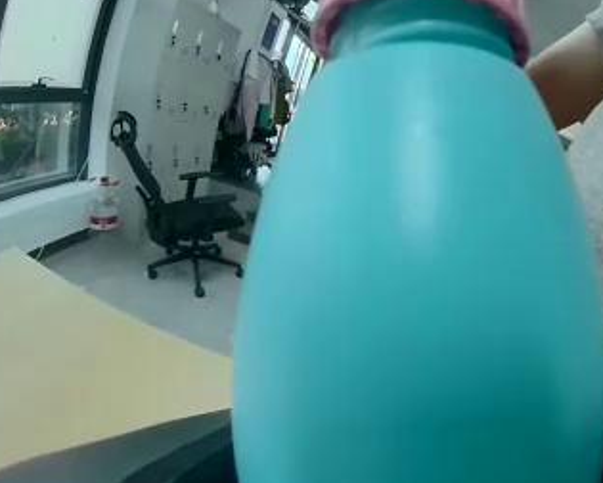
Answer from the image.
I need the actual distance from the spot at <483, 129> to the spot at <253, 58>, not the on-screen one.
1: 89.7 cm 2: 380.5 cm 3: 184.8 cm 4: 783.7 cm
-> 2: 380.5 cm
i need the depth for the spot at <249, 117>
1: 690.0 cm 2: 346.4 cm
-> 2: 346.4 cm
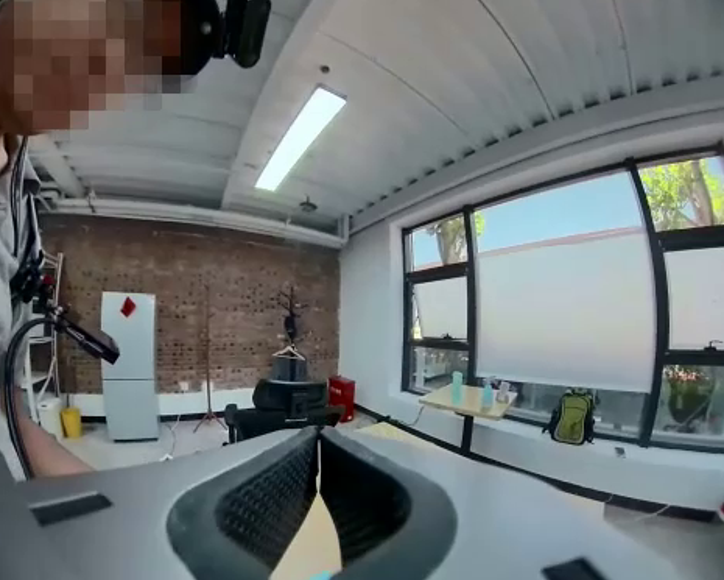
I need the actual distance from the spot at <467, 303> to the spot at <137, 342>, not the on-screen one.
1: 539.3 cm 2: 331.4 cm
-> 2: 331.4 cm
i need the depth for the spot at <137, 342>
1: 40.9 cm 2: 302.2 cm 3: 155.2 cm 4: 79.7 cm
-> 3: 155.2 cm
